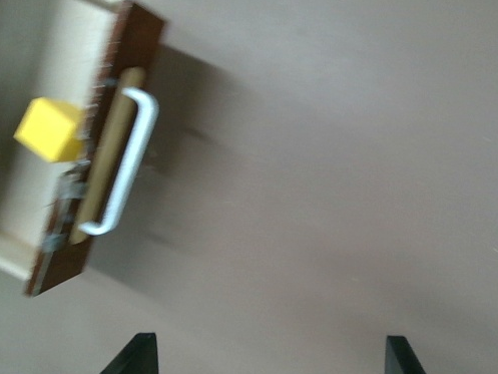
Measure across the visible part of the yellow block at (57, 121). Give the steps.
Physical size ≈ 6.5 cm
Edges: (41, 155), (67, 102)
Size in the image = √((67 - 41)² + (155 - 102)²) = 59 px
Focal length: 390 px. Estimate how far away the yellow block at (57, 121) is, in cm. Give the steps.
Distance from the camera = focal length · physical size / size in the image = 390 · 6.5 / 59 = 43.0 cm
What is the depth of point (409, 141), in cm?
49.8
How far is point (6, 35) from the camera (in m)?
0.422
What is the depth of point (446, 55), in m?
0.475
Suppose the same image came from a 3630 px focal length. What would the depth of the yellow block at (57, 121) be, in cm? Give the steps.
Distance from the camera = focal length · physical size / size in the image = 3630 · 6.5 / 59 = 399.9 cm
